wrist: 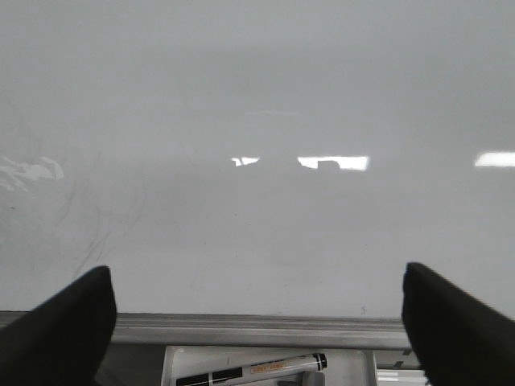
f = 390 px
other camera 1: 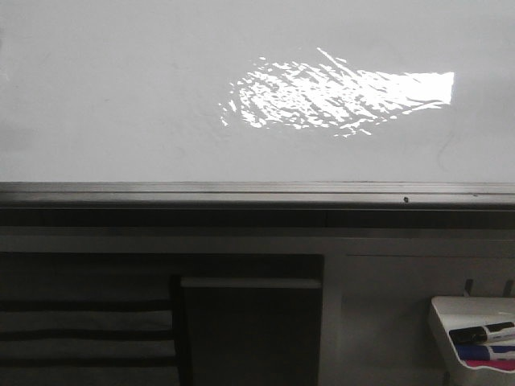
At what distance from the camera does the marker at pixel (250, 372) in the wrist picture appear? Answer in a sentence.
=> The depth is 375 mm.
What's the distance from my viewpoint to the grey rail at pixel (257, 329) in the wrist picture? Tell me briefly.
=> Close to 252 mm.
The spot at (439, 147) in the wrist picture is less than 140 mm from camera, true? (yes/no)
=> no
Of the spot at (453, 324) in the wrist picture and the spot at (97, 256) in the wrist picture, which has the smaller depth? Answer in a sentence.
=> That's the spot at (453, 324) in the wrist picture.
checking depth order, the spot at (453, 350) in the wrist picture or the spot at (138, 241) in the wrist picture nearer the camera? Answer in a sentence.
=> The nearer one is the spot at (453, 350) in the wrist picture.
